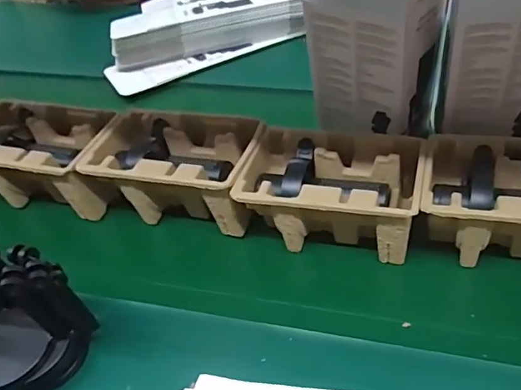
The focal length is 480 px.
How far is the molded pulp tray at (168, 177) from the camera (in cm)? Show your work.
Endpoints: (82, 155), (237, 176)
Actual size ≈ 22.4 cm
Size in pixels = √((237 − 82)² + (176 − 155)²) = 156 px
Distance from the camera = focal length × actual size / size in pixels = 480 × 22.4 / 156 = 68.9 cm
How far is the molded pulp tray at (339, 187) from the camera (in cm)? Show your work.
Endpoints: (236, 181), (420, 203)
Actual size ≈ 24.9 cm
Size in pixels = √((420 − 236)² + (203 − 181)²) = 185 px
Distance from the camera = focal length × actual size / size in pixels = 480 × 24.9 / 185 = 64.6 cm
